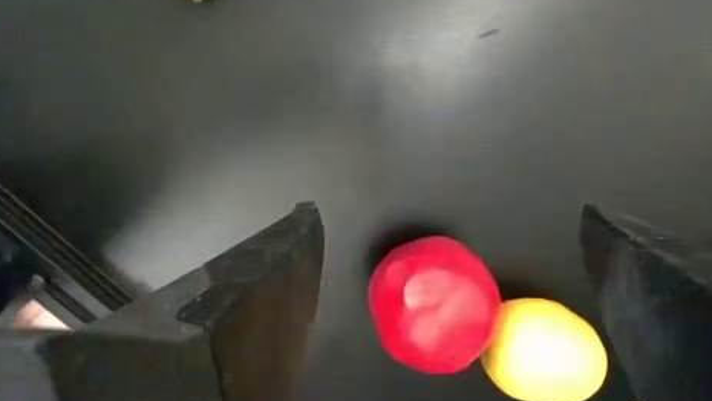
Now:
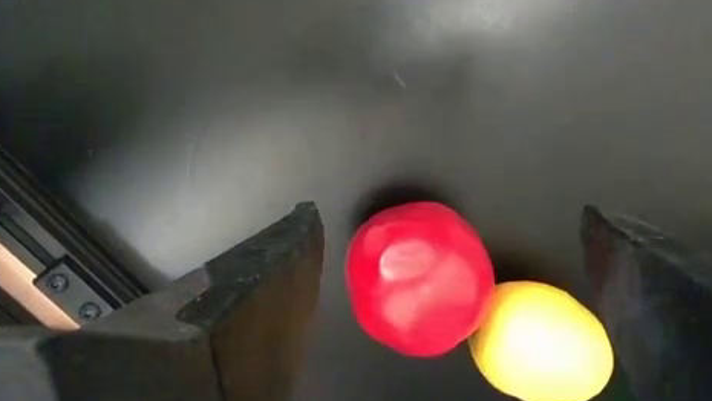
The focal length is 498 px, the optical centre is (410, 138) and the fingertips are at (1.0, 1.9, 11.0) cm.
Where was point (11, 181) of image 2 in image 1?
[57, 253]
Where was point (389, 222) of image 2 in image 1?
[406, 257]
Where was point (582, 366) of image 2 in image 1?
[580, 370]
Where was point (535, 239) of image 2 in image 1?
[532, 259]
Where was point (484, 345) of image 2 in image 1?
[496, 357]
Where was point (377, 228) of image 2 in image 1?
[396, 263]
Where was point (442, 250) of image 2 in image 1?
[455, 277]
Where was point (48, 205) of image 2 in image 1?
[89, 273]
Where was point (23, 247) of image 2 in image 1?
[71, 313]
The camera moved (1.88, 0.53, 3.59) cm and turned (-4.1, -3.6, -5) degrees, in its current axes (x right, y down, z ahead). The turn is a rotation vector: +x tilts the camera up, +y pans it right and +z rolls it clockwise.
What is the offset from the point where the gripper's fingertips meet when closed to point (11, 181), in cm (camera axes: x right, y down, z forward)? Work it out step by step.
In image 1: (57, 253)
Lens distortion: small
Corrected for the turn = (57, 253) rotated by (4.1, 3.6, 5) degrees = (99, 184)
Shift in x = 99 - 11 = 88 px
Pixels from centre = 99 - 410 = -311 px
Depth = (focal length × move right - pixels from centre × move ahead) / shift = (498 × 1.88 - (-311) × 3.59) / 88 = (936.24 - (-1116.49)) / 88 = 2052.73 / 88 = 23.3 cm
Right of the camera ≈ -18.9 cm
Down from the camera ≈ 2.1 cm
Offset = (right, down, depth) - fingertips = (-18.9, 2.1, 23.3) - (1.0, 1.9, 11.0) = (-19.9, 0.2, 12.3) cm
Between the fingers? no
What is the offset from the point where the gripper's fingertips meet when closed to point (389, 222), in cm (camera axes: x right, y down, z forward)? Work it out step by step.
In image 1: (406, 257)
Lens distortion: small
Corrected for the turn = (406, 257) rotated by (4.1, 3.6, 5) degrees = (428, 221)
Shift in x = 428 - 389 = 39 px
Pixels from centre = 428 - 410 = 18 px
Depth = (focal length × move right - pixels from centre × move ahead) / shift = (498 × 1.88 - 18 × 3.59) / 39 = (936.24 - 64.62) / 39 = 871.62 / 39 = 22.3 cm
Right of the camera = (x - centre x) × depth / focal length = (389 - 410) × 22.3 / 498 = -0.9 cm
Down from the camera = (y - centre y) × depth / focal length = (222 - 138) × 22.3 / 498 = 3.8 cm
Offset = (right, down, depth) - fingertips = (-0.9, 3.8, 22.3) - (1.0, 1.9, 11.0) = (-1.9, 1.9, 11.3) cm
Between the fingers? no
